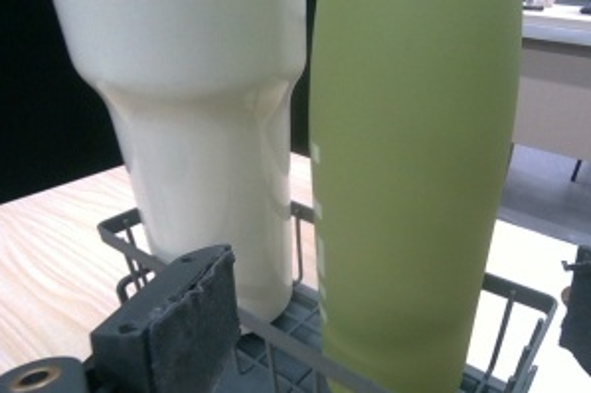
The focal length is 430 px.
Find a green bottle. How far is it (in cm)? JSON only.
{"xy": [416, 58], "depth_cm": 11.1}
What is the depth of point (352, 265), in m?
0.15
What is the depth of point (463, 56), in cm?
11.2
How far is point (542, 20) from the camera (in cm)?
139.7
